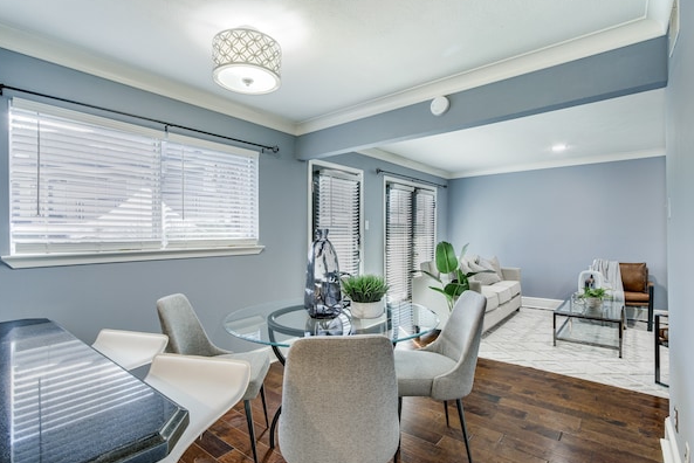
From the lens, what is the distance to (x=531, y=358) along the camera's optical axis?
11.4 feet

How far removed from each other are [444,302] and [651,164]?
365 centimetres

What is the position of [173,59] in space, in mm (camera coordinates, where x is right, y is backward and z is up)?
(-1131, -2227, 1124)

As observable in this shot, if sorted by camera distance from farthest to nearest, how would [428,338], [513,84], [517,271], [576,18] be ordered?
[517,271]
[428,338]
[513,84]
[576,18]

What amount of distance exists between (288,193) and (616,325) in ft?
14.5

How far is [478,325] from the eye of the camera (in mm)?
1753

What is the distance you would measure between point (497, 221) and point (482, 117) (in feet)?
14.2

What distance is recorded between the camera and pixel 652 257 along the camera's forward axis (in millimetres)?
5018

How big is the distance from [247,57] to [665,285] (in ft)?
19.8

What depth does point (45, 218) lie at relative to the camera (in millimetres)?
2038

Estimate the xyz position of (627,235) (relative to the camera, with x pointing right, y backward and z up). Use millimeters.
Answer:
(4120, -5197, -60)

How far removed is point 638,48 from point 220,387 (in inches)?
103

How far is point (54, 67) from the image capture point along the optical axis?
2.08 metres

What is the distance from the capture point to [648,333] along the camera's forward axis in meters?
4.34

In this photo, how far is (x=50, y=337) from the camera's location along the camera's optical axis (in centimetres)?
116

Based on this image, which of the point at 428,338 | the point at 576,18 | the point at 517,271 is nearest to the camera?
the point at 576,18

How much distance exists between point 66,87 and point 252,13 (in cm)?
135

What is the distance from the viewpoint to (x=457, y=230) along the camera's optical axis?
22.2 feet

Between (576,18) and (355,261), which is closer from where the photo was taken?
(576,18)

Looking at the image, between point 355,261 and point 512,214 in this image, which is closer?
point 355,261

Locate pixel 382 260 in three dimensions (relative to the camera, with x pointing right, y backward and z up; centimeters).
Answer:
(50, -496, -41)

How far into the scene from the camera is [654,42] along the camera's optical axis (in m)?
1.89
